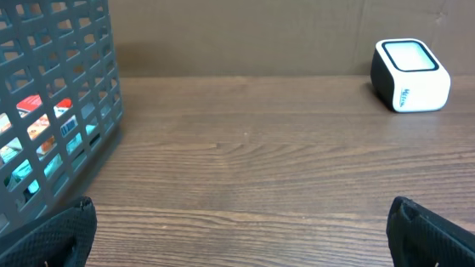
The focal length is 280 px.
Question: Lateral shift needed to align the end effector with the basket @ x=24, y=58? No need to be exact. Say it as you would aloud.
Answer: left: eighteen centimetres

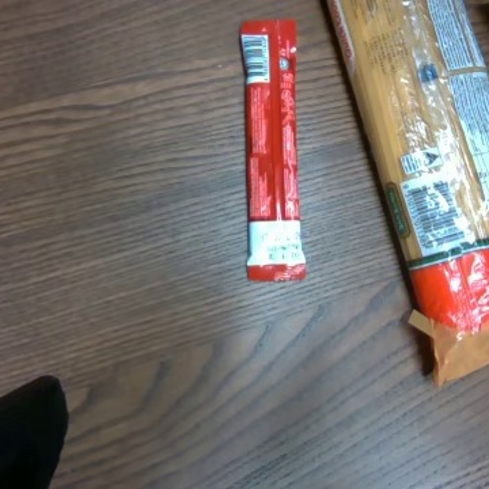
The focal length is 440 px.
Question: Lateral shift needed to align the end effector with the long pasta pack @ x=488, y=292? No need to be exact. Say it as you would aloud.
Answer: right: eleven centimetres

